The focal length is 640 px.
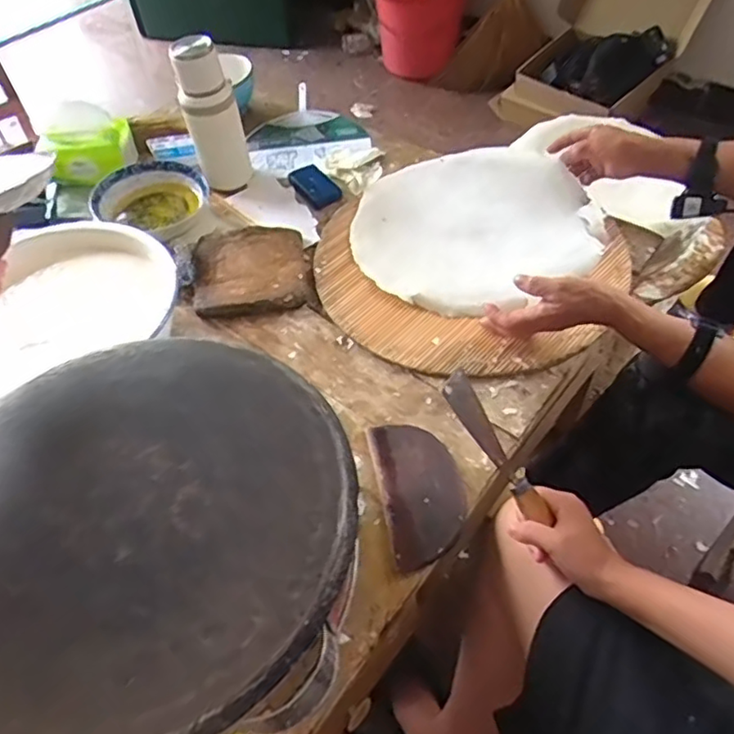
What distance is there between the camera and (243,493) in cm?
50.9

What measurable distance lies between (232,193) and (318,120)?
237 mm

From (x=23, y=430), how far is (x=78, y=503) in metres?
0.108

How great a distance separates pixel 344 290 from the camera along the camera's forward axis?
0.852 metres

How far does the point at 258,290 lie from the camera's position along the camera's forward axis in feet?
2.769

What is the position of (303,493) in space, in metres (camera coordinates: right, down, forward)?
(-0.051, 0.102, 0.509)

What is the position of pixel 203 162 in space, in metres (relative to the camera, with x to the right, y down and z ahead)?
(-0.260, -0.325, 1.010)

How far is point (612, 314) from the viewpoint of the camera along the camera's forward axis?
2.292ft

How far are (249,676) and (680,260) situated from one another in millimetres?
1044

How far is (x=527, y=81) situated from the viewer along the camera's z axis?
192.5 centimetres

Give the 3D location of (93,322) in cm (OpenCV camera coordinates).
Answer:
(-32.6, -5.3, 76.0)

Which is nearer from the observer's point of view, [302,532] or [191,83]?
[302,532]

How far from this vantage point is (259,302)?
0.832 meters

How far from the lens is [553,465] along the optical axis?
92.3 centimetres

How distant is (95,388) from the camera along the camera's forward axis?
596 mm

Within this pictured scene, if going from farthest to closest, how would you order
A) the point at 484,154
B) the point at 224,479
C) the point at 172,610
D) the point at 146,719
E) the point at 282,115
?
the point at 282,115 → the point at 484,154 → the point at 224,479 → the point at 172,610 → the point at 146,719

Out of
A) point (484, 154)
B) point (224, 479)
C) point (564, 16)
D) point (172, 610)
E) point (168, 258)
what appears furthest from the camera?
point (564, 16)

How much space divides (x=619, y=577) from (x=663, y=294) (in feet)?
2.437

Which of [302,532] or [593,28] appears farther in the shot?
[593,28]

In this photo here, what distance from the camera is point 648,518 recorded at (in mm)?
1106

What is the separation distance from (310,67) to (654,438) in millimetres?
2022

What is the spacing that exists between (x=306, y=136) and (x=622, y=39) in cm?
115.4

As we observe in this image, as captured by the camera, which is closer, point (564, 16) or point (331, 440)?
point (331, 440)
